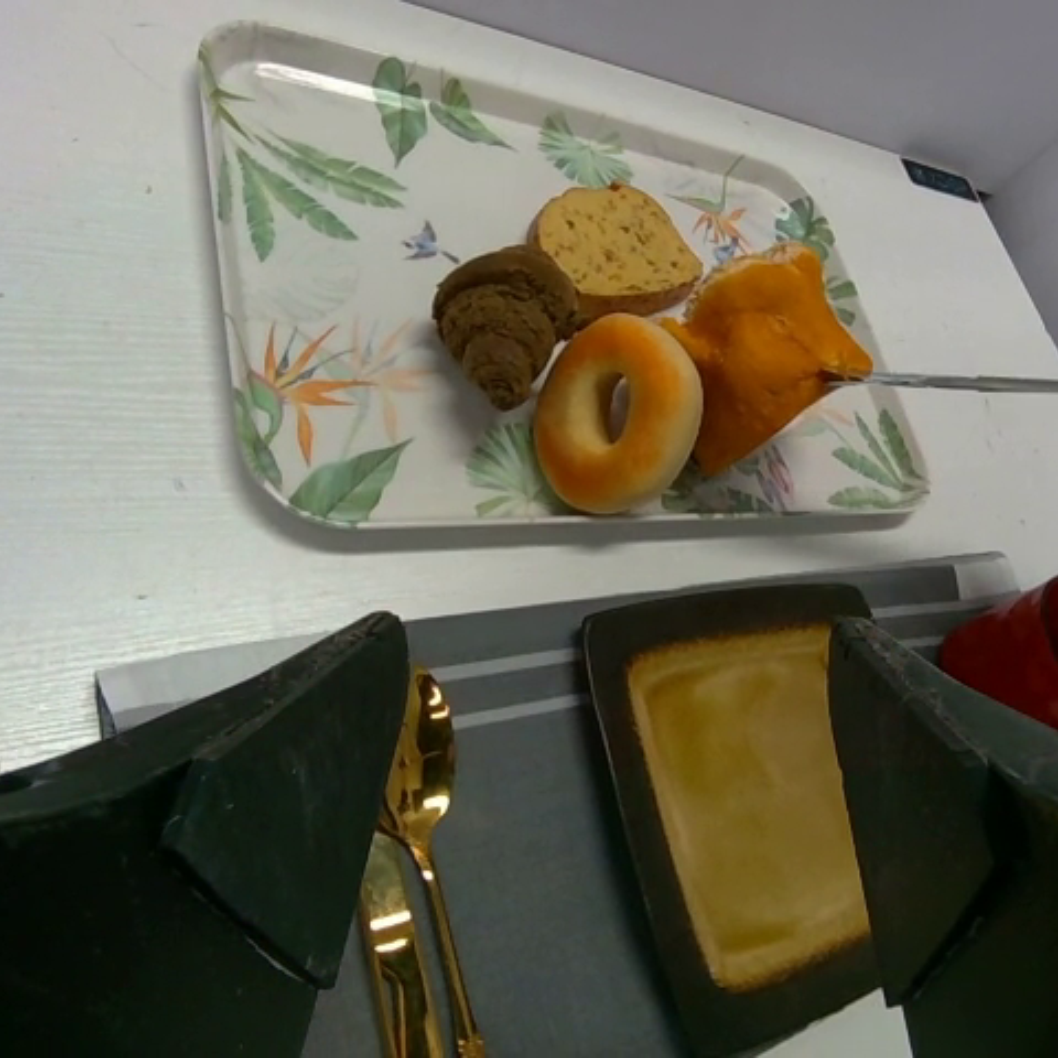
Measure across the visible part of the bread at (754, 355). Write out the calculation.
Actual size ≈ 8.5 cm
Endpoints: (712, 274), (789, 422)
Apparent size = √((789 - 712)² + (422 - 274)²) = 167 px
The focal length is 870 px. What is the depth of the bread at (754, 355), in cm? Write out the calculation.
Depth = focal length × actual size / apparent size = 870 × 8.5 / 167 = 44.3 cm
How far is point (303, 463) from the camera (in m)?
0.387
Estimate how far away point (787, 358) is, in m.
0.430
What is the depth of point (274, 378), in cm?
39.7
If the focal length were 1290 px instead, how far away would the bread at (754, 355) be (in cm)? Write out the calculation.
Depth = focal length × actual size / apparent size = 1290 × 8.5 / 167 = 65.7 cm
